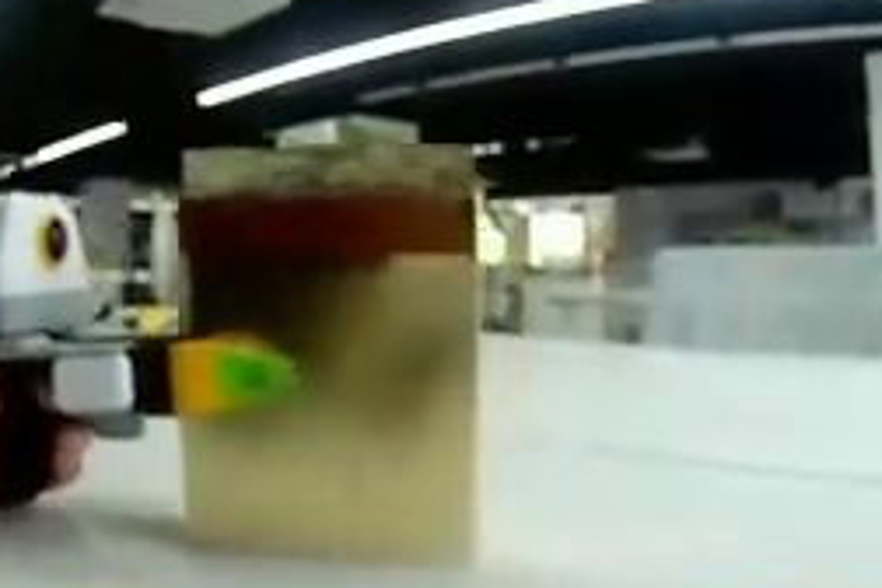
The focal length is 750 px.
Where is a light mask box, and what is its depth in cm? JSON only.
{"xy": [327, 348], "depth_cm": 29.6}
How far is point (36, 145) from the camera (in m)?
5.312
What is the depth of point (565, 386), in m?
0.759
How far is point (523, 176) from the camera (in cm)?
517.0
